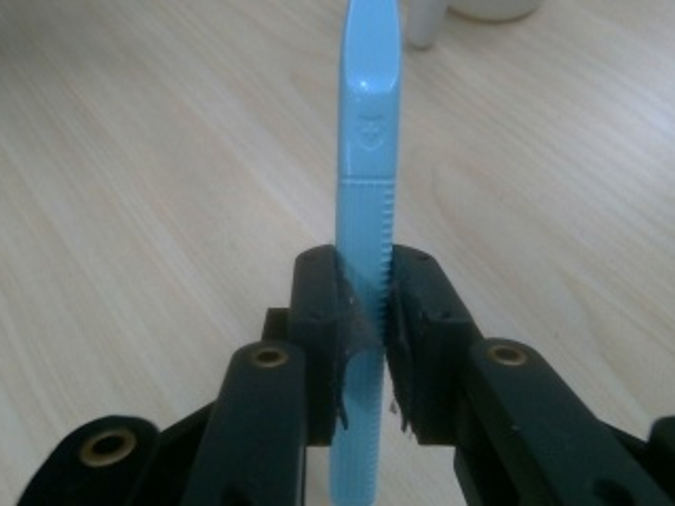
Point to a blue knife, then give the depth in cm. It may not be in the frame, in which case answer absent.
(x=370, y=159), 8 centimeters
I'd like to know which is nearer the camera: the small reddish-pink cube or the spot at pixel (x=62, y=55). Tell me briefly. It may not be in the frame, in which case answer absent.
absent
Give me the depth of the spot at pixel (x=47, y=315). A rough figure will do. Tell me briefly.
The camera sees the spot at pixel (x=47, y=315) at a depth of 17 centimeters.
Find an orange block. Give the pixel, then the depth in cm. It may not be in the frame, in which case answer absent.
absent
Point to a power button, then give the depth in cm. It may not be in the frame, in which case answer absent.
absent
